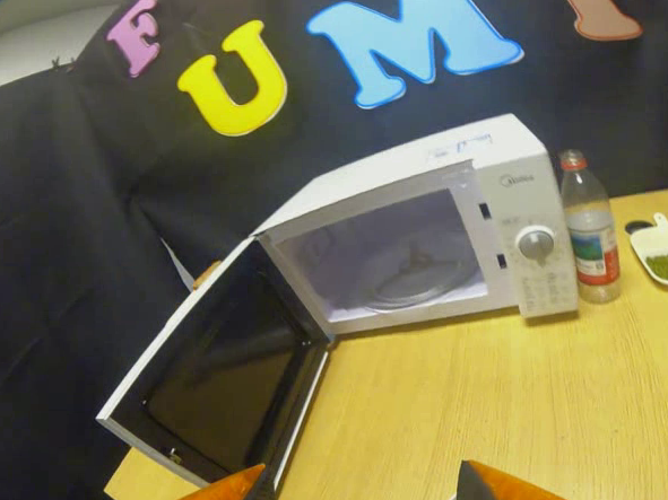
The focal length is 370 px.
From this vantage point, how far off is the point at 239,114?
Approx. 83.2 centimeters.
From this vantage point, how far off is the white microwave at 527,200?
Approx. 33.6 centimeters.
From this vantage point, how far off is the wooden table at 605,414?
Approx. 25.3 centimeters.
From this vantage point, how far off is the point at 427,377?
Approx. 41.8 centimeters.
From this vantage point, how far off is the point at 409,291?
Approx. 53.6 centimeters.
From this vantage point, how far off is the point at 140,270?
Approx. 109.4 centimeters.
